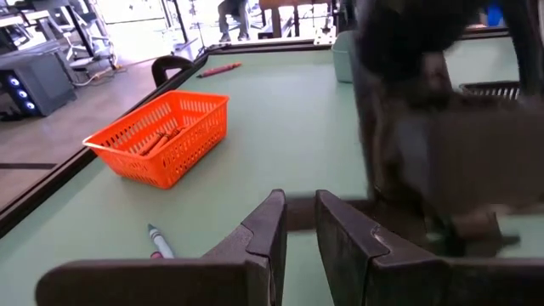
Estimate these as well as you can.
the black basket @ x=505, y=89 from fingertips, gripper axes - 27.9cm to the right; 1.6cm up; 25.4cm forward
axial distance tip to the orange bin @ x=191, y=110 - 33.9cm
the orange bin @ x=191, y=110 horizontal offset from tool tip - 14.4cm to the left
